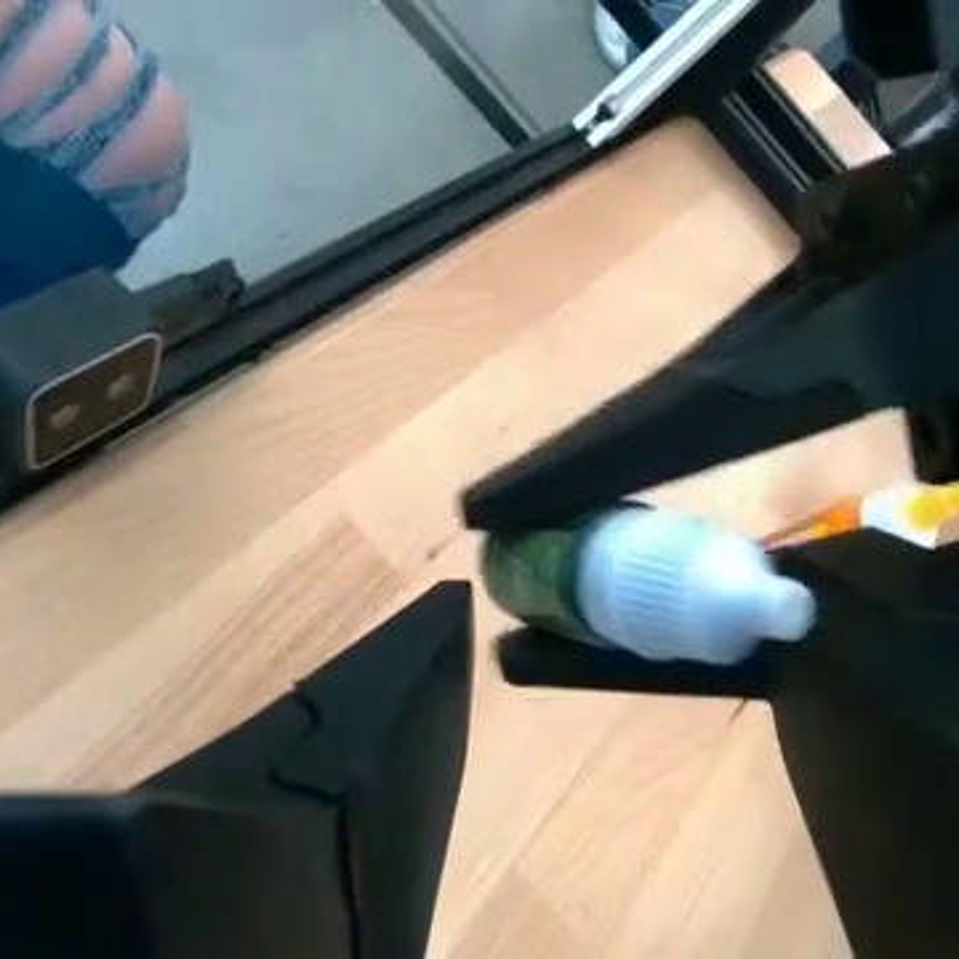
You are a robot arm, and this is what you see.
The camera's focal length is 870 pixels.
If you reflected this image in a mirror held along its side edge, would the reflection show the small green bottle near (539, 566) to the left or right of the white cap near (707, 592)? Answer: right
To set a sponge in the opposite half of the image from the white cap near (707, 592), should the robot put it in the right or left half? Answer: left
